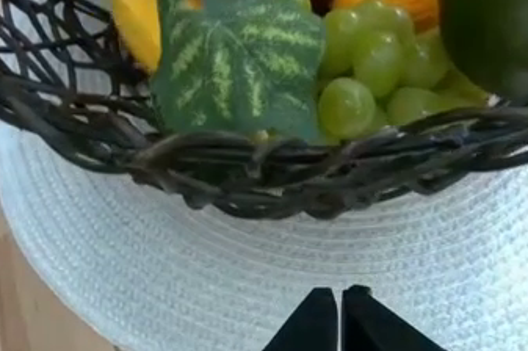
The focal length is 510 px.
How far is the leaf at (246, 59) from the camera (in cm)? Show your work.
Actual size ≈ 4.5 cm
Edge pixels: (161, 53), (316, 64)
Size in pixels = √((316 - 161)² + (64 - 53)²) = 155 px
Distance from the camera = focal length · actual size / size in pixels = 510 · 4.5 / 155 = 14.8 cm
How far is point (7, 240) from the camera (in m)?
0.224
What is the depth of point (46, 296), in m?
0.214
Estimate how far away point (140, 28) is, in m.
0.160
